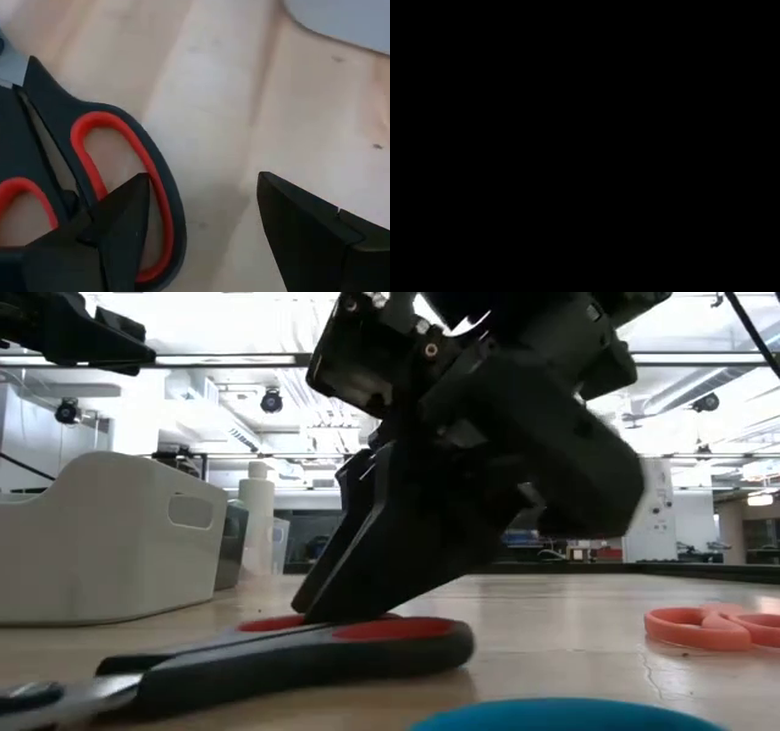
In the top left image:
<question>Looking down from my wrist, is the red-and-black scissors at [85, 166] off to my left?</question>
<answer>Yes</answer>
